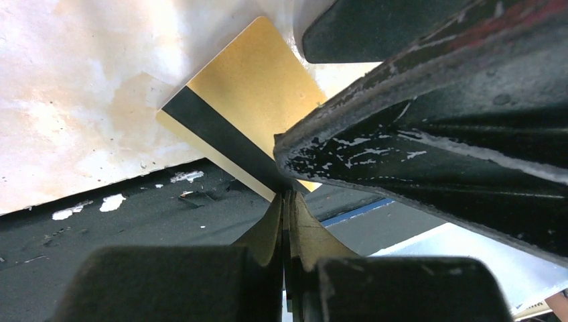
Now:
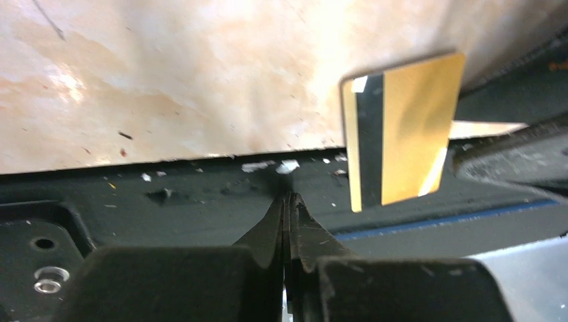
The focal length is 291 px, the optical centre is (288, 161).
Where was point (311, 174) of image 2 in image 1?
[149, 203]
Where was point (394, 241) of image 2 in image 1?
hidden
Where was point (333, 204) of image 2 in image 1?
[202, 227]
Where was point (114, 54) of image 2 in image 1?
out of view
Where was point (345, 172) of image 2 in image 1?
[193, 190]
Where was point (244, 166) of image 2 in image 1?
[56, 215]
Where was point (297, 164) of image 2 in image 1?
[122, 198]
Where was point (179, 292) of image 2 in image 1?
on the gripper
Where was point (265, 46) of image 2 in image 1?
out of view
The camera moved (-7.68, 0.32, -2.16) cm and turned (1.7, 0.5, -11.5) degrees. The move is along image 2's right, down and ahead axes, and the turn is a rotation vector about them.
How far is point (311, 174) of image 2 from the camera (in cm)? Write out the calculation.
Match in image 1: (149, 203)
Lens distortion: small
With the camera's turn undone = (149, 203) rotated by (-1.7, -0.5, 11.5) degrees = (139, 183)
Shift in x = 139 − 311 = -172 px
Pixels from centre = 139 − 288 = -149 px
Depth = (focal length × move right − pixels from centre × move ahead) / shift = (291 × (-7.68) − (-149) × (-2.16)) / (-172) = (-2234.88 − 321.84) / (-172) = -2556.72 / (-172) = 14.9 cm
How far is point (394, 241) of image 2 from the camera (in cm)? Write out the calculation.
Match in image 1: hidden, so can't triangulate
Depth ≈ 19.8 cm
